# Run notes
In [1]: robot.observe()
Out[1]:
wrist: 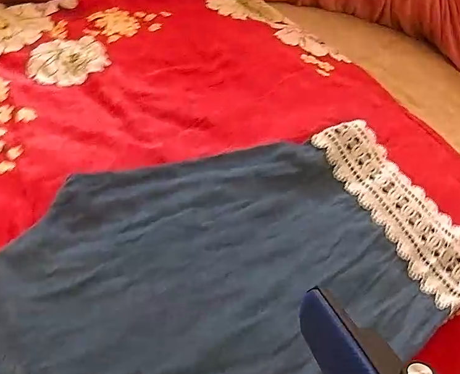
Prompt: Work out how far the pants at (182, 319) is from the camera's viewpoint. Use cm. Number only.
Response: 22.3

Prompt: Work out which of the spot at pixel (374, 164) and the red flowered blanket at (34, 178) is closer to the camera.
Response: red flowered blanket at (34, 178)

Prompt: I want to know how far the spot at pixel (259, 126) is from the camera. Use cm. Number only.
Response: 38.8

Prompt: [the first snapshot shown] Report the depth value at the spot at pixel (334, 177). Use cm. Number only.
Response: 34.4

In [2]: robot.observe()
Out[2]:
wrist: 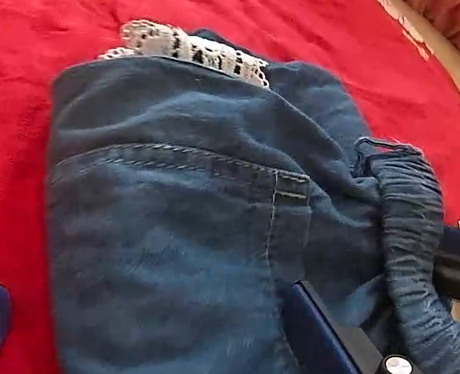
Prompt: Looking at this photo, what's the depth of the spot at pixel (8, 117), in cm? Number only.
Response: 12.9

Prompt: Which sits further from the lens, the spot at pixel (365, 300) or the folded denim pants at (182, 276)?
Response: spot at pixel (365, 300)

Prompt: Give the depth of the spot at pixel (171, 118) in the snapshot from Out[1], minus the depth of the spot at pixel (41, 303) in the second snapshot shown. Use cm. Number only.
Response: 27.3

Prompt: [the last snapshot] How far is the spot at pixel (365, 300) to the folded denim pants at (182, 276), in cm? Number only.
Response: 6.7

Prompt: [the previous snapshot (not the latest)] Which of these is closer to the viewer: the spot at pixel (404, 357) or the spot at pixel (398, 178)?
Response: spot at pixel (404, 357)

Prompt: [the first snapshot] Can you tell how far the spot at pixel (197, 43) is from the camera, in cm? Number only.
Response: 49.2

